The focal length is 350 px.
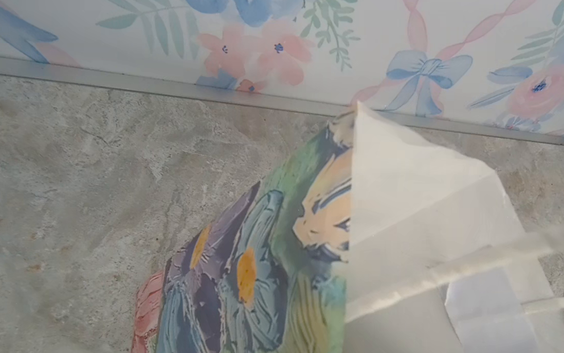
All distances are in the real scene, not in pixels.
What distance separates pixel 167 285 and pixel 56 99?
28.6 cm

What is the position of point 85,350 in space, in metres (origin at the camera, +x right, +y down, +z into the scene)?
(-0.166, 0.140, 0.299)

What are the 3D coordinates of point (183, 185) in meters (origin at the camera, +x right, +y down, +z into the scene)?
(-0.107, 0.013, 0.403)

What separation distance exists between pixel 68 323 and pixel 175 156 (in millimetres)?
188

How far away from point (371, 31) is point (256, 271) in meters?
0.43

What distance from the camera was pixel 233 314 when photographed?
128 millimetres

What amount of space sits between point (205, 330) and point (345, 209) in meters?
0.09

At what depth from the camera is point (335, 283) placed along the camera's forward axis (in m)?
0.08

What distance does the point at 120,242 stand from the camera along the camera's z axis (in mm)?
354

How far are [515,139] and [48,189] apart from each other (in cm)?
75.0

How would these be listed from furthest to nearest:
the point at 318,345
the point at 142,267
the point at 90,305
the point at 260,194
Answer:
1. the point at 142,267
2. the point at 90,305
3. the point at 260,194
4. the point at 318,345

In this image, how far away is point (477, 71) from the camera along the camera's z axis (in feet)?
1.83

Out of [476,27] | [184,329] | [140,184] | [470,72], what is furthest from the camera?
[470,72]

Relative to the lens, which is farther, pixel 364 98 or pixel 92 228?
pixel 364 98

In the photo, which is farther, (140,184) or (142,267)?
(140,184)

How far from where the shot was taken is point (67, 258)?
13.15 inches

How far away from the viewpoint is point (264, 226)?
126 mm

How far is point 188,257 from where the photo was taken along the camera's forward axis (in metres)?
0.20

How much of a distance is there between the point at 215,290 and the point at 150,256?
0.23 m

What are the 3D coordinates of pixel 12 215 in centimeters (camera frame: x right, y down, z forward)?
(-24.1, 3.7, 34.2)

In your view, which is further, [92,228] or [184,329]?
[92,228]

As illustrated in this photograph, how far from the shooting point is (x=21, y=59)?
1.438ft

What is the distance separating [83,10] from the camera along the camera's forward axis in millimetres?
412
